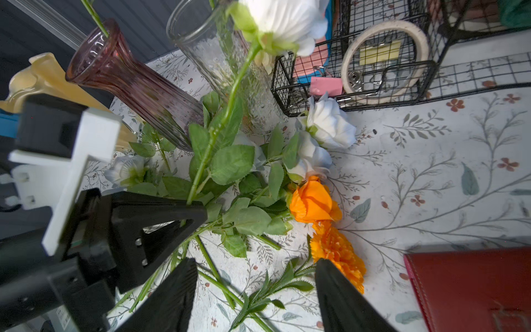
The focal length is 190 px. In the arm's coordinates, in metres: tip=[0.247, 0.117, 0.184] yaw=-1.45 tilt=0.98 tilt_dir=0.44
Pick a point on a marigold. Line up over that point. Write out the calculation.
Marigold: pixel (330, 246)
Spot straight below the gripper: (316, 262)
Offset right in the image ≈ 0.024 m
Offset up in the image ≈ 0.015 m
Image right, in the arm's axes = (cos(yaw), sin(yaw)) = (cos(-1.45), sin(-1.45)) = (0.121, -0.993)
Image up, in the arm's axes = (-sin(yaw), cos(yaw)) = (0.993, 0.121)
Move = offset right * image right + offset up * image up = 0.024 * (0.121, -0.993) + 0.015 * (0.993, 0.121) = (0.018, -0.022) m
Target = tip + move = (0.247, 0.117) + (0.018, -0.022) = (0.265, 0.095) m
Length of the move = sqrt(0.018^2 + (-0.022)^2) = 0.028 m
Lined up already (within 0.02 m)? 0.028 >= 0.02, so no
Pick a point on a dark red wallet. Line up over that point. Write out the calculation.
Dark red wallet: pixel (473, 287)
Spot straight below the gripper: (316, 262)
Offset right in the image ≈ 0.134 m
Offset up in the image ≈ -0.016 m
Image right, in the arm's axes = (cos(yaw), sin(yaw)) = (cos(-1.45), sin(-1.45)) = (0.121, -0.993)
Image up, in the arm's axes = (-sin(yaw), cos(yaw)) = (0.993, 0.121)
Move = offset right * image right + offset up * image up = 0.134 * (0.121, -0.993) + (-0.016) * (0.993, 0.121) = (0.000, -0.135) m
Target = tip + move = (0.247, 0.117) + (0.000, -0.135) = (0.247, -0.018) m
Length of the move = sqrt(0.000^2 + (-0.135)^2) = 0.135 m
Lined up already (within 0.02 m)? 0.135 >= 0.02, so no
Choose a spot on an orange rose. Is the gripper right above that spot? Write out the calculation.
Orange rose: pixel (312, 205)
Spot straight below the gripper: (316, 262)
Offset right in the image ≈ 0.011 m (measured parallel to the ground, though from here the point appears left of the landing spot)
Offset up in the image ≈ 0.056 m
Image right, in the arm's axes = (cos(yaw), sin(yaw)) = (cos(-1.45), sin(-1.45)) = (0.121, -0.993)
Image up, in the arm's axes = (-sin(yaw), cos(yaw)) = (0.993, 0.121)
Move = offset right * image right + offset up * image up = 0.011 * (0.121, -0.993) + 0.056 * (0.993, 0.121) = (0.057, -0.004) m
Target = tip + move = (0.247, 0.117) + (0.057, -0.004) = (0.304, 0.113) m
Length of the move = sqrt(0.057^2 + (-0.004)^2) = 0.057 m
Lined up (within 0.02 m)? 0.057 >= 0.02, so no
